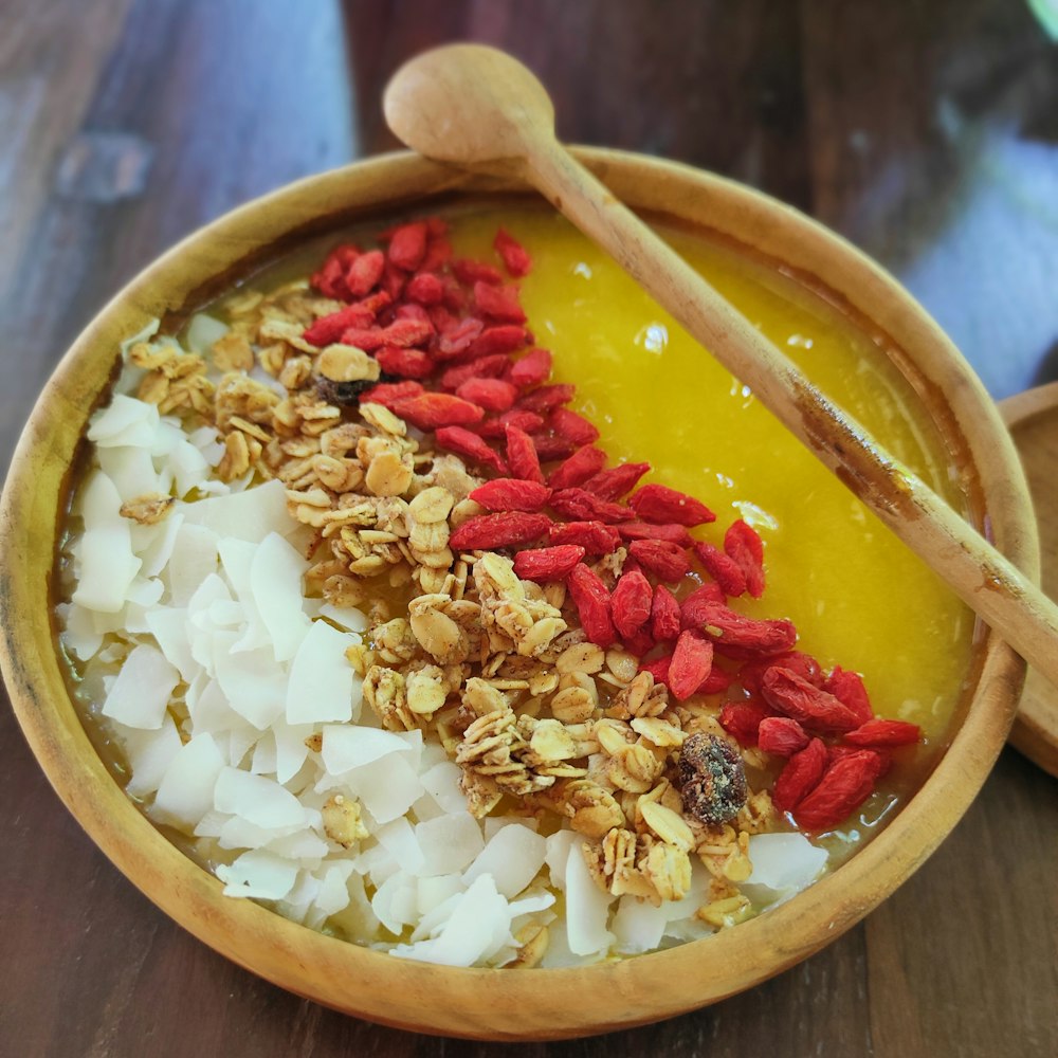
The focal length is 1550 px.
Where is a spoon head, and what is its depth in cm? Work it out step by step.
Pixel: (468, 106)
Edges: (383, 97), (552, 114)
Apparent span = sqrt((552 - 383)^2 + (114 - 97)^2) = 170 px
Actual span ≈ 3.1 cm
Depth = focal length * actual span / apparent span = 1550 * 3.1 / 170 = 28.3 cm
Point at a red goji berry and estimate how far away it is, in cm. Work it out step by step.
Pixel: (745, 634)
Edges: (701, 624), (792, 643)
Apparent span = sqrt((792 - 701)^2 + (643 - 624)^2) = 93 px
Actual span ≈ 1.5 cm
Depth = focal length * actual span / apparent span = 1550 * 1.5 / 93 = 25.0 cm
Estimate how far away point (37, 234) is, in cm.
33.3
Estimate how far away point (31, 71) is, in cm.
36.5
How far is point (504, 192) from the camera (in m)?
0.30
